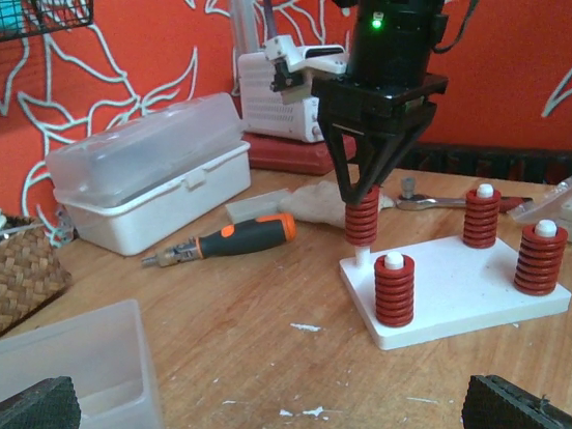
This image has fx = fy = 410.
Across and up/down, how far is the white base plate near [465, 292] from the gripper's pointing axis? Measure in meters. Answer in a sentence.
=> To line the gripper up with the white base plate near [465, 292] in its own frame, it should move 0.165 m to the right and 0.106 m down.
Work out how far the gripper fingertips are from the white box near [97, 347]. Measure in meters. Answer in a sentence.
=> The fingertips are 0.259 m from the white box near [97, 347].
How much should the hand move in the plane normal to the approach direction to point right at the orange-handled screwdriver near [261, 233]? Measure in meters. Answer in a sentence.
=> To center the orange-handled screwdriver near [261, 233] on the tool axis, the gripper moves 0.011 m to the left and 0.109 m down.
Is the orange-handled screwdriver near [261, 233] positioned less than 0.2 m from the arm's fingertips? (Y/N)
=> N
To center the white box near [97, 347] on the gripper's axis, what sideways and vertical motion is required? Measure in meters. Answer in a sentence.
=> To line the gripper up with the white box near [97, 347] in its own frame, it should move 0.135 m to the left and 0.130 m down.
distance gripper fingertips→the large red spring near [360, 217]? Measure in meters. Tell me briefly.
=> 0.281 m.
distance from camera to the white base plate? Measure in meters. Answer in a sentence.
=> It's about 0.341 m away.
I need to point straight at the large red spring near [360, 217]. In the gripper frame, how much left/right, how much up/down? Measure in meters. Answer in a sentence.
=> To center the large red spring near [360, 217] on the tool axis, the gripper moves 0.078 m to the right and 0.053 m down.
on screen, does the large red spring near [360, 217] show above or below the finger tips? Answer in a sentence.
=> In the photo, the large red spring near [360, 217] is above the finger tips.
